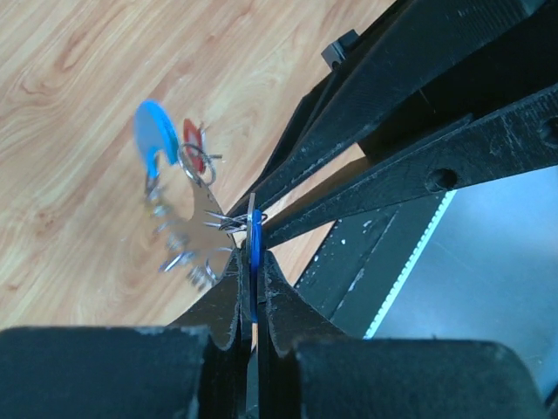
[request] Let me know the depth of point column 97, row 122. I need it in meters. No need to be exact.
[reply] 0.40 meters.
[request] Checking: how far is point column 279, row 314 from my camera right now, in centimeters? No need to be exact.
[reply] 8 centimeters.
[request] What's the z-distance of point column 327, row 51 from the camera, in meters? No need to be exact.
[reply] 0.18 meters.
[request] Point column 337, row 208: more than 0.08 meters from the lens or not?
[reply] Yes.
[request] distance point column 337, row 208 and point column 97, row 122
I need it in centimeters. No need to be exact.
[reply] 35 centimeters.
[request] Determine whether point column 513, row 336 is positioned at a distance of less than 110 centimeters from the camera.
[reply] Yes.
